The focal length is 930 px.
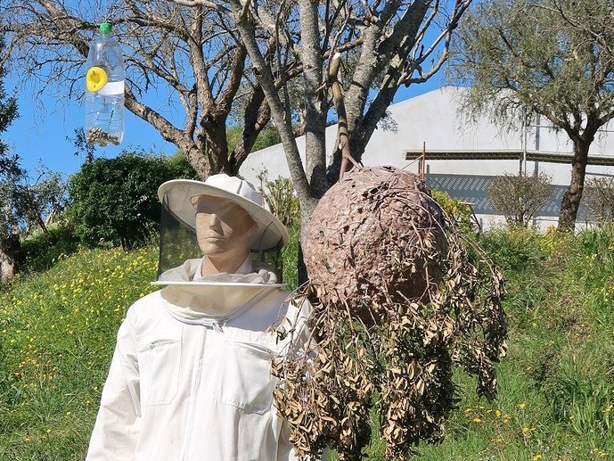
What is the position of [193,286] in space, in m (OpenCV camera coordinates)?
(-0.40, 0.20, 3.25)

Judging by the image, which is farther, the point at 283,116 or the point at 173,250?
the point at 283,116

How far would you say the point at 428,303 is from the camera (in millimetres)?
2891

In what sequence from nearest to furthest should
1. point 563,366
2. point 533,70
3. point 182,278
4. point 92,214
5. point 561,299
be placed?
point 182,278
point 563,366
point 561,299
point 92,214
point 533,70

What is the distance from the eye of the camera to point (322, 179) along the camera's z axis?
458 centimetres

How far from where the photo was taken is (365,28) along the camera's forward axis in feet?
17.8

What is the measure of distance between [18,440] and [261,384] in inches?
167

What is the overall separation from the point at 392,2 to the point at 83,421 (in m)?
3.95

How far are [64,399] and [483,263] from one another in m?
5.49

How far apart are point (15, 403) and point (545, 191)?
16852 millimetres

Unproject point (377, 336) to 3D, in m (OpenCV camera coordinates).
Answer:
(0.22, 0.33, 2.89)

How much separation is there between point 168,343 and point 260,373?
13.8 inches

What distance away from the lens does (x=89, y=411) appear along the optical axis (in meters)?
7.35

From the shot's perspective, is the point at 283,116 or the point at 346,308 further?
the point at 283,116

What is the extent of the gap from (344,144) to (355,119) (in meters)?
1.06

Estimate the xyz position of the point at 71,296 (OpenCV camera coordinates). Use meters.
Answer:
(-2.89, 0.81, 11.33)

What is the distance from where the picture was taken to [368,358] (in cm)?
289

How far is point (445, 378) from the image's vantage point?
2942 mm

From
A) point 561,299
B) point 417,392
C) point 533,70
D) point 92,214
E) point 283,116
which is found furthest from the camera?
point 533,70

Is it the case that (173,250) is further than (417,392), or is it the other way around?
(173,250)

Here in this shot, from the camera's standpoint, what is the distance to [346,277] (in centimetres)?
283

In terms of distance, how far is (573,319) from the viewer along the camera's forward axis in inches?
380

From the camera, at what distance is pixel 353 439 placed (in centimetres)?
286
